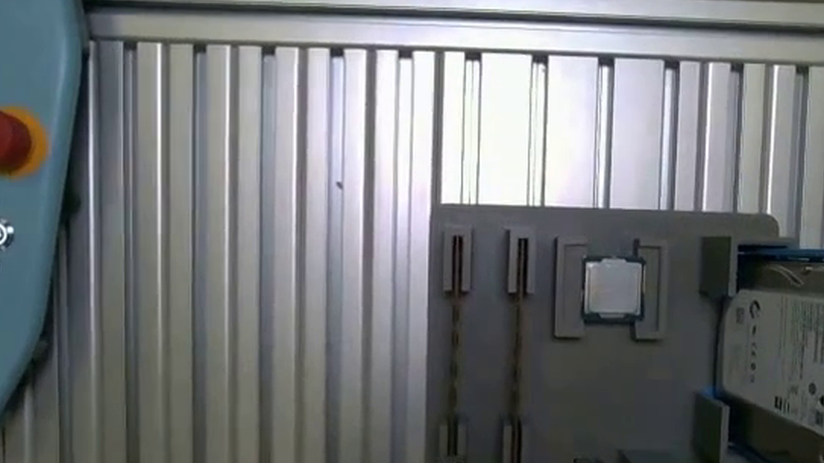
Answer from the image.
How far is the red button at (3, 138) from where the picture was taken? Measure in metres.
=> 0.298 m
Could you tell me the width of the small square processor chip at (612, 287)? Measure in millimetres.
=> 34 mm
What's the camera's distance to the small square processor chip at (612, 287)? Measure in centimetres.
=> 34.1 cm
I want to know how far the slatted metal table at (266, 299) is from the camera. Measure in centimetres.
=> 35.6 cm
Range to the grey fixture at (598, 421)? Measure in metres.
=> 0.357 m
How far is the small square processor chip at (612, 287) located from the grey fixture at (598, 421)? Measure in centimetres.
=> 8.1 cm
